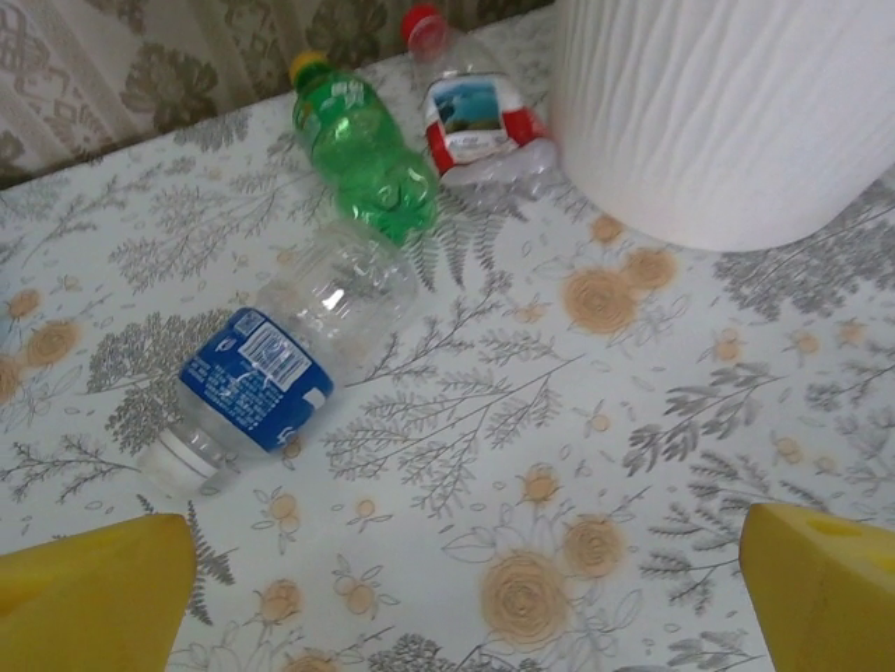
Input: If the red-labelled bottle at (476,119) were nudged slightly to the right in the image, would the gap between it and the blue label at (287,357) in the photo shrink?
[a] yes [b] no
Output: b
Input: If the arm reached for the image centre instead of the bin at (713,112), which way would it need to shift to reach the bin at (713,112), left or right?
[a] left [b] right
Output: b
